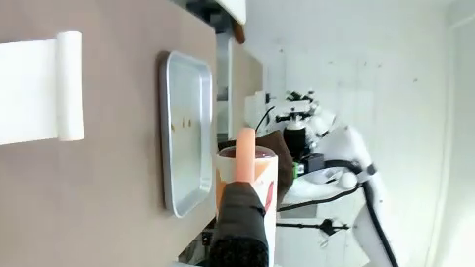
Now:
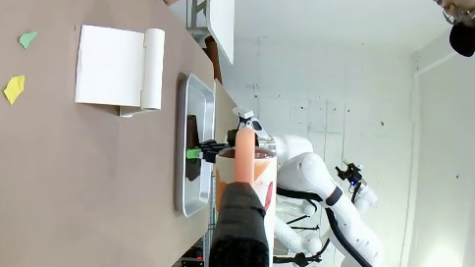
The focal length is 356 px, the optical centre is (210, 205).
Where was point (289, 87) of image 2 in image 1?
[315, 42]
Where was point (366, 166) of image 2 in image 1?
[398, 125]
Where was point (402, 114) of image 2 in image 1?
[436, 71]
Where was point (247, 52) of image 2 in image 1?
[271, 6]
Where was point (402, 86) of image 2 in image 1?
[436, 42]
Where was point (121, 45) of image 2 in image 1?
[27, 62]
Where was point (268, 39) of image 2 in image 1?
out of view
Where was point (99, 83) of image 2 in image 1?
[4, 118]
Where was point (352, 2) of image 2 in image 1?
out of view
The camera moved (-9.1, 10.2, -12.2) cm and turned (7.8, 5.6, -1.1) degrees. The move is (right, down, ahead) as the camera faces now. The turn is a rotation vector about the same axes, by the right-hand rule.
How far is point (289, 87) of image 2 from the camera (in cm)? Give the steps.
Same point in image 1: (315, 42)
Lens distortion: too large to triangulate
Estimated depth ≈ 381.6 cm
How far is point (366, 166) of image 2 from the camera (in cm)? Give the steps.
Same point in image 1: (398, 125)
Lens distortion: too large to triangulate
Estimated depth ≈ 372.9 cm
